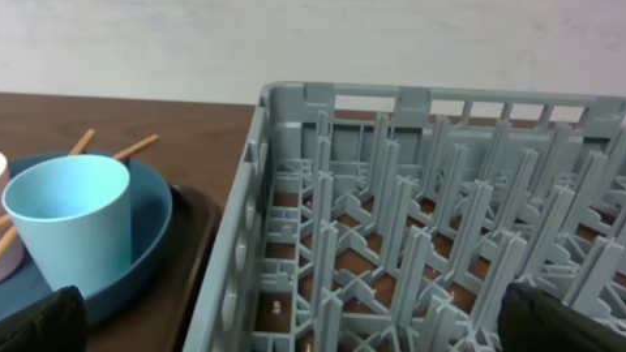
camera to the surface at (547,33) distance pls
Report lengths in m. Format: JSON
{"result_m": 0.554}
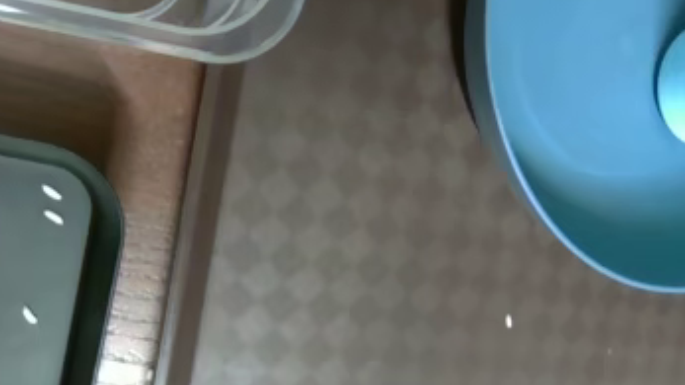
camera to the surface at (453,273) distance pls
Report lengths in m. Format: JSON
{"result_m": 0.271}
